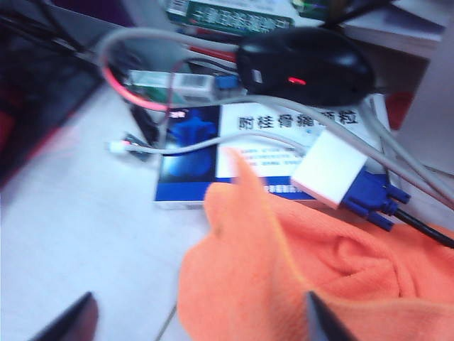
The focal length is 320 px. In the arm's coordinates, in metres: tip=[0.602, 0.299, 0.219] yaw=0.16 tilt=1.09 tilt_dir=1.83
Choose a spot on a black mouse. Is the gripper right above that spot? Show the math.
Black mouse: at (306, 65)
Spot straight below the gripper: (262, 334)
Gap right in the image ~ 0.048 m
Gap up in the image ~ 0.178 m
Image right, in the arm's axes = (cos(yaw), sin(yaw)) = (cos(0.16), sin(0.16)) = (0.987, 0.159)
Image up, in the arm's axes = (-sin(yaw), cos(yaw)) = (-0.159, 0.987)
Move = gap right * image right + gap up * image up = 0.048 * (0.987, 0.159) + 0.178 * (-0.159, 0.987) = (0.019, 0.183) m
Goal = tip + move = (0.602, 0.299) + (0.019, 0.183) = (0.621, 0.482) m
Length of the move = sqrt(0.019**2 + 0.183**2) = 0.184 m
Lined up (within 0.02 m)? 0.184 >= 0.02, so no
